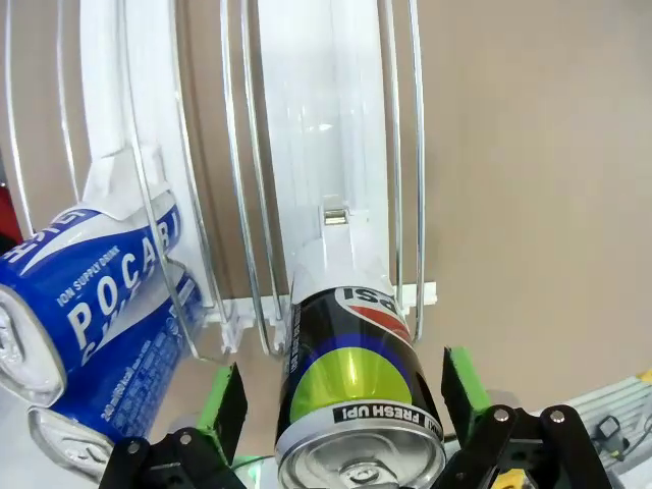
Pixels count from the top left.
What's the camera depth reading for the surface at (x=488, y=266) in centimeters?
About 24.1 centimetres

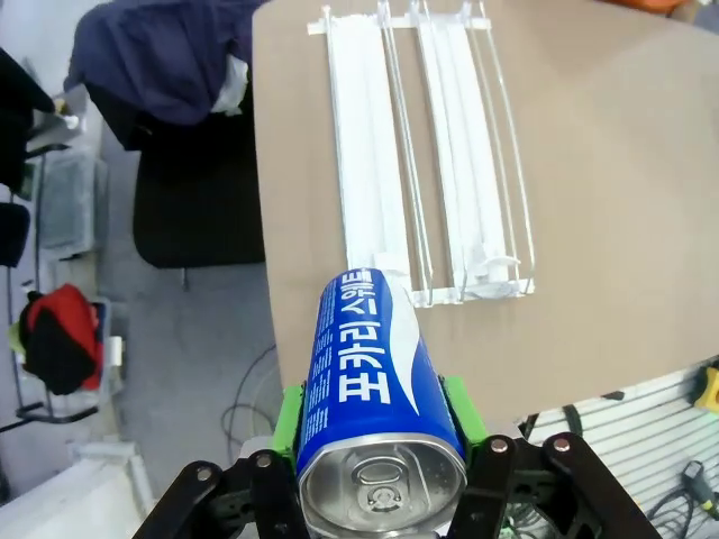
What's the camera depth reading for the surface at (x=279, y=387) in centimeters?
About 135.7 centimetres

